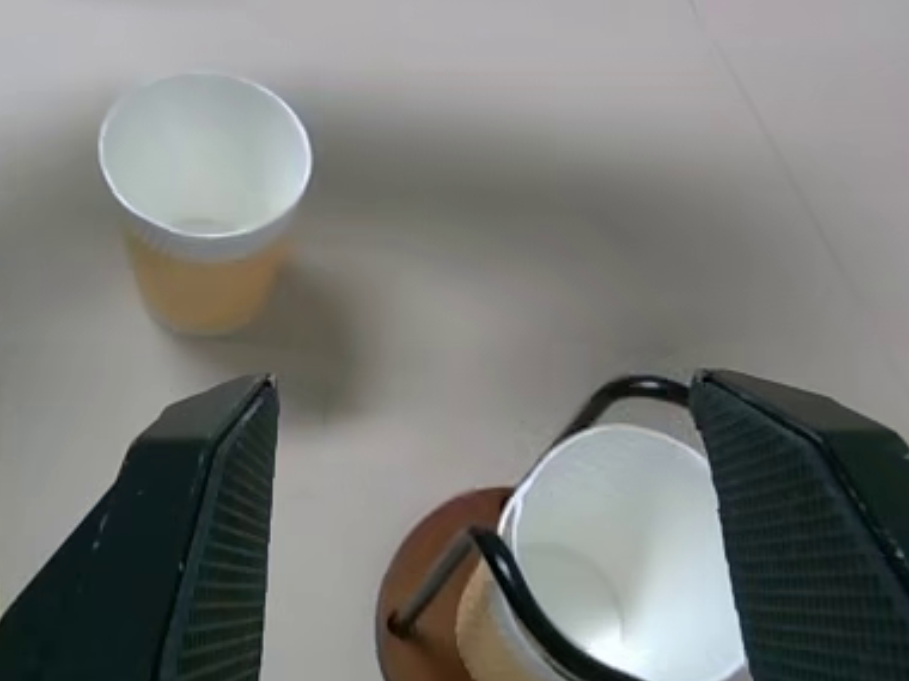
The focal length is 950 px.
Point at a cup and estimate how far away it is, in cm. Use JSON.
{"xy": [204, 156], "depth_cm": 37.2}
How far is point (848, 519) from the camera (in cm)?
7.0
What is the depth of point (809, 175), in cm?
48.9
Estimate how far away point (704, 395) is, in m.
0.105
